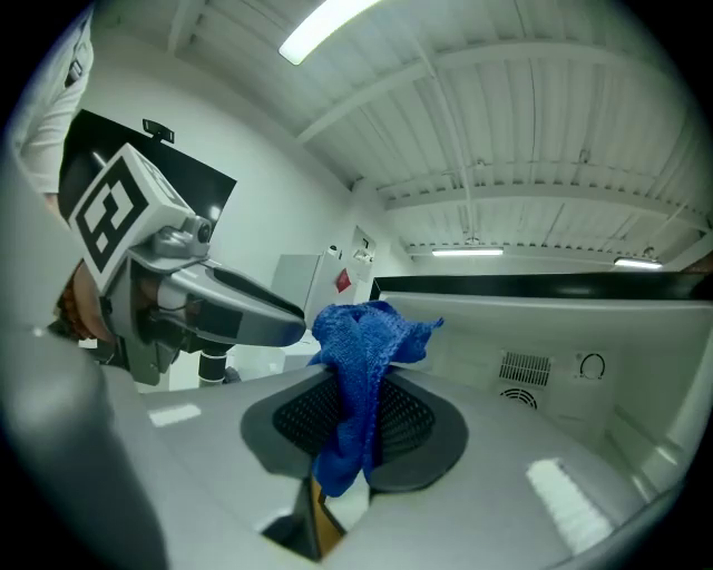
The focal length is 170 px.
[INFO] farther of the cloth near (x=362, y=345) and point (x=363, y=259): point (x=363, y=259)
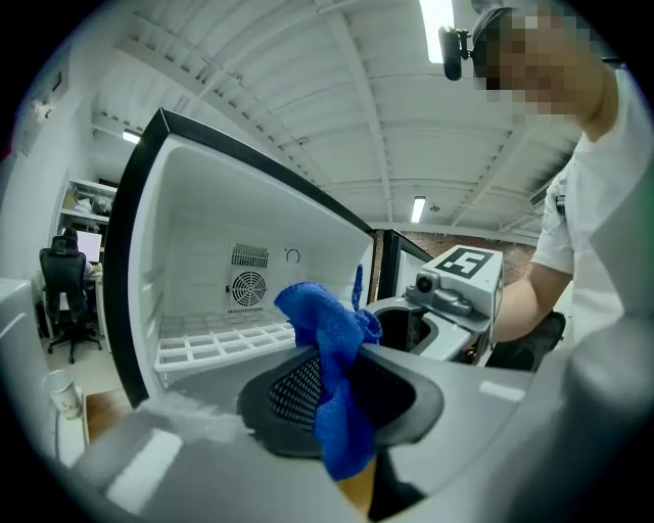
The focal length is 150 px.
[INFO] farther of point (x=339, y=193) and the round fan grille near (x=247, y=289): point (x=339, y=193)
